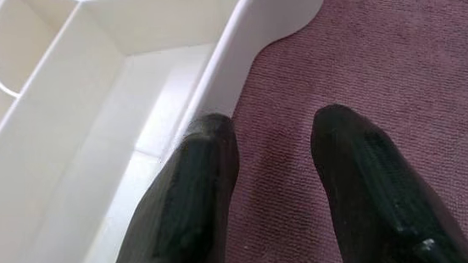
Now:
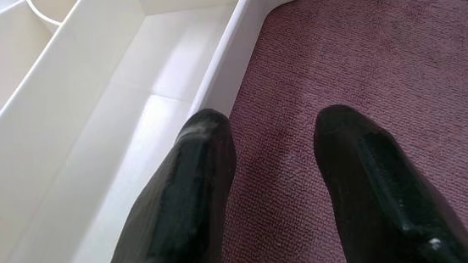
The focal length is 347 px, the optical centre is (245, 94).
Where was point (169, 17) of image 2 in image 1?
[151, 49]
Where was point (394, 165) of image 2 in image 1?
on the gripper
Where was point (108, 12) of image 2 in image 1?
[84, 58]
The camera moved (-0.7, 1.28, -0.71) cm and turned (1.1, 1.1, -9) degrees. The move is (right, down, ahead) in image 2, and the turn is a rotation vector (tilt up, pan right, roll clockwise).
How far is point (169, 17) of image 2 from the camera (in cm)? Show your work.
In image 1: (151, 49)
Lens distortion: small
Corrected for the turn = (151, 49) rotated by (-1.1, -1.1, 9) degrees = (152, 41)
Shift in y = 41 - 17 = 24 px
Pixels from centre = 41 - 94 = -53 px
Depth = (focal length * move down - pixels from centre * move ahead) / shift = (347 * 1.28 - (-53) * (-0.71)) / 24 = (444.16 - 37.63) / 24 = 406.53 / 24 = 16.9 cm
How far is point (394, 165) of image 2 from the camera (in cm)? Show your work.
In image 1: it moves with the camera, so can't triangulate
Depth: about 6.5 cm
